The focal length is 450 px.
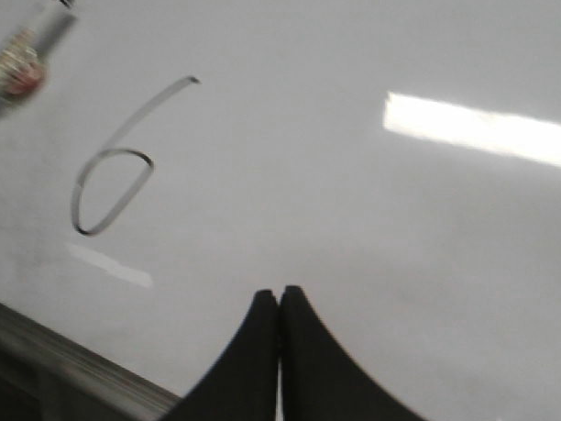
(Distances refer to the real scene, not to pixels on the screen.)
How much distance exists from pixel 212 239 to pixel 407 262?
0.109m

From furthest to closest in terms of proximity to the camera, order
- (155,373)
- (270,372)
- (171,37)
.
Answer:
(171,37), (155,373), (270,372)

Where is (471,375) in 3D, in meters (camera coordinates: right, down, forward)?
(0.086, 0.074, 0.206)

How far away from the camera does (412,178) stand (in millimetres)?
238

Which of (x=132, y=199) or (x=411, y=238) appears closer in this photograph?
(x=411, y=238)

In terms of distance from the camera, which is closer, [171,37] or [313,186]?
[313,186]

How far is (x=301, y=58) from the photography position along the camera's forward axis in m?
0.280

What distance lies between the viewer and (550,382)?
0.197 metres

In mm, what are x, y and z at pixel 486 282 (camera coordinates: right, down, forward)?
(97, 34, 215)

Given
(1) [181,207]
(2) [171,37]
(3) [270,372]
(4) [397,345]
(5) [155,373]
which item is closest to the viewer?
(3) [270,372]

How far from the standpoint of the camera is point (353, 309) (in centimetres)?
22.7

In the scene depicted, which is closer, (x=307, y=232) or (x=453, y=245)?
(x=453, y=245)

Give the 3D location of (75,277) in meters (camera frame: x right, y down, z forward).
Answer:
(-0.125, 0.041, 0.277)

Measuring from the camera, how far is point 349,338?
8.82 inches

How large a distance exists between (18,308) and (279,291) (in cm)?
16.6

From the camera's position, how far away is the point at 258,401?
68mm

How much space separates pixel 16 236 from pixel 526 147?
30.9 centimetres

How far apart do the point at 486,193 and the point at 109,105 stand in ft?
0.806

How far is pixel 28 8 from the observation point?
369 millimetres

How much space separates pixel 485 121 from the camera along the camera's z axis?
235 mm

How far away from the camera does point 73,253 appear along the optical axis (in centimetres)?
28.2

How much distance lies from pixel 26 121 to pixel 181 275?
0.177 metres

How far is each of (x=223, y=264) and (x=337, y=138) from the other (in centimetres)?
9.7
